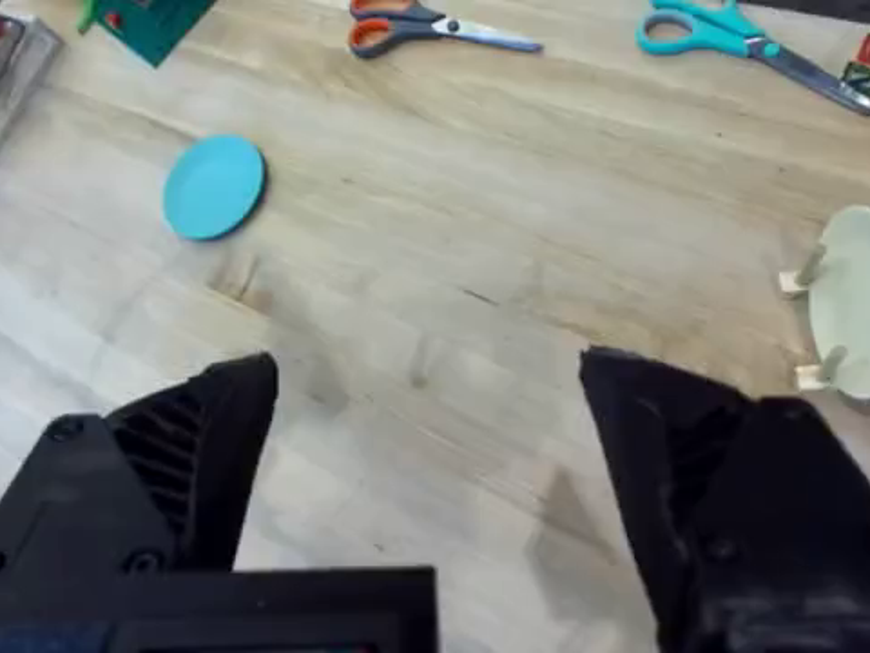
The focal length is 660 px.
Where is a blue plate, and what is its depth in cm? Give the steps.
Position in the image: (212, 189)
Edge pixels: (173, 227), (255, 145)
Size in the image = √((255 − 173)² + (227 − 145)²) = 116 px
Real size ≈ 11.6 cm
Depth = focal length × real size / size in the image = 660 × 11.6 / 116 = 66.0 cm
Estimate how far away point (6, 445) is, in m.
0.65
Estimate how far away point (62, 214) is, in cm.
72.4
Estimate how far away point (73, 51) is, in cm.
80.4
